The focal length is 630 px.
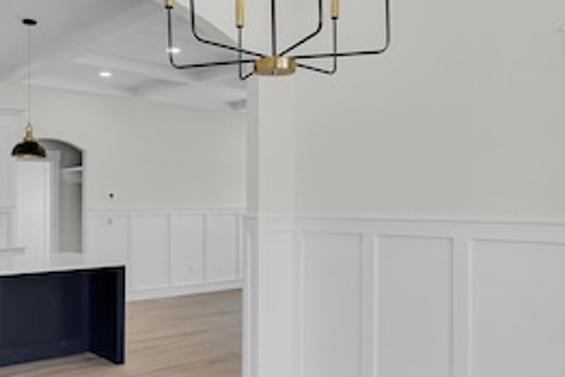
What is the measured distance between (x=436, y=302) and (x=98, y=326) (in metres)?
3.42

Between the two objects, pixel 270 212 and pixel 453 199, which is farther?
pixel 270 212

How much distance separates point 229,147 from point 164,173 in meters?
1.32

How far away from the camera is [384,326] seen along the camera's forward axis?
140 inches

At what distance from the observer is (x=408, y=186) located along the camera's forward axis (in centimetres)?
345

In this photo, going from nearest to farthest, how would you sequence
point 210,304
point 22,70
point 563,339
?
1. point 563,339
2. point 22,70
3. point 210,304

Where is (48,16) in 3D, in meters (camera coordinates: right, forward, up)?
(-2.01, 5.39, 1.48)

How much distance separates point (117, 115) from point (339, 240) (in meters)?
5.94

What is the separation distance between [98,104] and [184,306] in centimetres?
304

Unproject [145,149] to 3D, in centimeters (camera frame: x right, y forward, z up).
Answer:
(-201, 925, 57)

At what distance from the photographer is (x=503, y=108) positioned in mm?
3033

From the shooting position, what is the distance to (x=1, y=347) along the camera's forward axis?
16.8 feet

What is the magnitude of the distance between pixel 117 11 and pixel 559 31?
3.61m

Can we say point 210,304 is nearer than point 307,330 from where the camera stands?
No

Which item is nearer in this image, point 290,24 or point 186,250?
point 290,24

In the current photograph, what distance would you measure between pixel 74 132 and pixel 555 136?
695 cm

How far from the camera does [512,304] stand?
3.00m

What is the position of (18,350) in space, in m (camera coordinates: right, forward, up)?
(-2.19, 5.22, -1.34)

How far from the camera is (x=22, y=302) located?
17.2 feet

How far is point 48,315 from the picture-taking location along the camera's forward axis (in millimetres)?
5391

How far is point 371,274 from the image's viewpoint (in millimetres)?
3622

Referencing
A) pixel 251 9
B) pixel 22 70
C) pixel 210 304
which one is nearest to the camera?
pixel 251 9

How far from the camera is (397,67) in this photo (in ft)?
11.5
